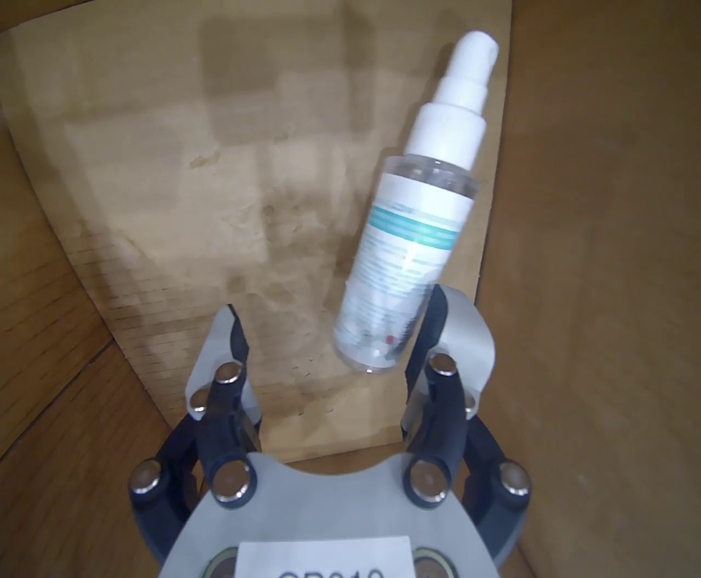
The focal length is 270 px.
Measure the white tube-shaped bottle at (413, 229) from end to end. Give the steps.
Real size ≈ 14.2 cm
Endpoints: (367, 372), (478, 31)
Apparent size = √((478 − 367)² + (372 − 31)²) = 359 px
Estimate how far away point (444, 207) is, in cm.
9.6
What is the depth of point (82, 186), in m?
0.108
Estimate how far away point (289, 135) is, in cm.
11.1
